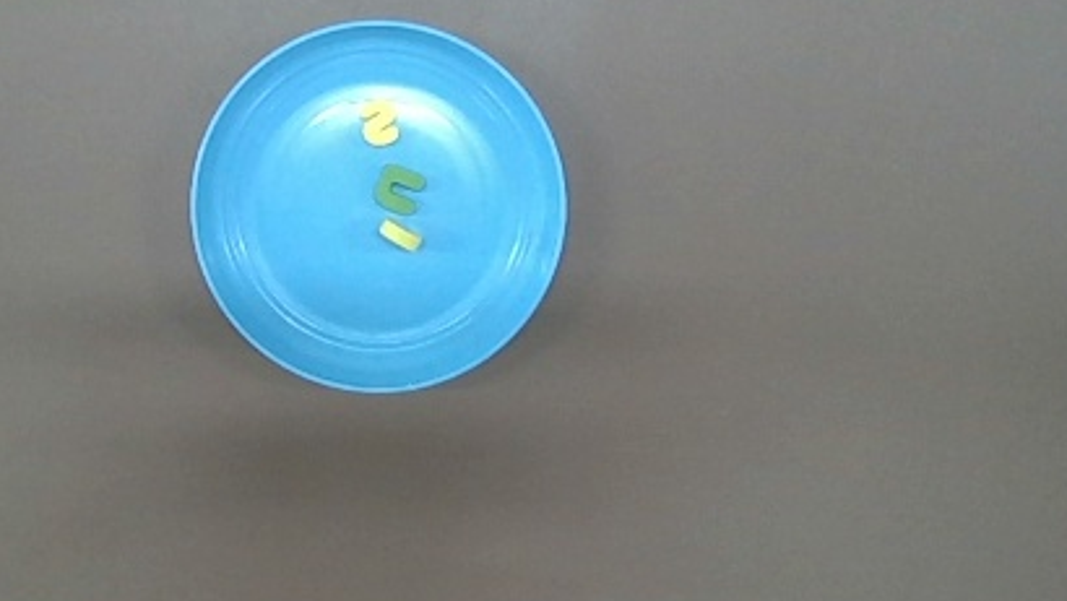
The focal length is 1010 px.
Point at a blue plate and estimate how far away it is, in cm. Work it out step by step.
Position in the image: (376, 204)
Endpoints: (247, 338), (508, 76)
Span in pixels = sqrt((508 - 247)**2 + (338 - 76)**2) = 370 px
True span ~ 19.6 cm
Depth = focal length * true span / span in pixels = 1010 * 19.6 / 370 = 53.5 cm
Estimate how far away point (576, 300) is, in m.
0.566
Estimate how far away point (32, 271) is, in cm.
56.0
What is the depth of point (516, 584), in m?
0.593
